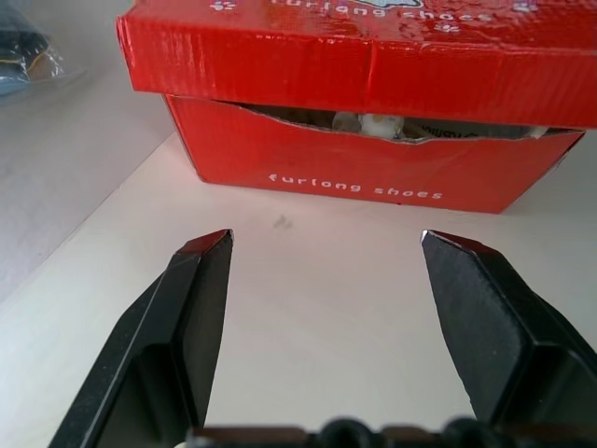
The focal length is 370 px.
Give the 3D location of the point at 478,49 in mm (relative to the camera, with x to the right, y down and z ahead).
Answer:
(64, -63, 129)

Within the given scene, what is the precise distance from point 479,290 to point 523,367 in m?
0.016

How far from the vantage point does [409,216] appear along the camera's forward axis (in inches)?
8.37

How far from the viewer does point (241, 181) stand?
0.741ft

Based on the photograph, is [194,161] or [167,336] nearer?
[167,336]

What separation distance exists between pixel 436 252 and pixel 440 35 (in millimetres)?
89

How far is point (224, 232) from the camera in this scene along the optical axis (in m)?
0.100

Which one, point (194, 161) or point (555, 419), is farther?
point (194, 161)

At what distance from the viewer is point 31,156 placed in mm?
247

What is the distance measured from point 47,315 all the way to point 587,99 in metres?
0.269

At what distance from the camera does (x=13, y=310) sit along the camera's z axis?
0.651ft

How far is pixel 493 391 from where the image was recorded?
68 mm

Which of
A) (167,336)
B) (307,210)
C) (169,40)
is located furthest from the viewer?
(307,210)

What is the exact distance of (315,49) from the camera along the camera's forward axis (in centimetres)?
13.5

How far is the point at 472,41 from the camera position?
0.434ft

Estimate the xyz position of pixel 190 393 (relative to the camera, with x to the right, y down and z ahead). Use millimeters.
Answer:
(-19, 30, 66)

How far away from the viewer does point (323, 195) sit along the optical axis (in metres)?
0.224

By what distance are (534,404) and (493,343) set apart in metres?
0.012

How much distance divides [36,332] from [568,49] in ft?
0.884

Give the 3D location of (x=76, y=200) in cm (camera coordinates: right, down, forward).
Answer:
(-14.1, -1.7, 23.2)

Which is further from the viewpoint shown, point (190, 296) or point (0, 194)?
point (0, 194)

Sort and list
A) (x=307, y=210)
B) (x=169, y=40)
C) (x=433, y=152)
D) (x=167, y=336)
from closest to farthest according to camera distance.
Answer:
(x=167, y=336)
(x=169, y=40)
(x=433, y=152)
(x=307, y=210)

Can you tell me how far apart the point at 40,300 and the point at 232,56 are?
0.555ft
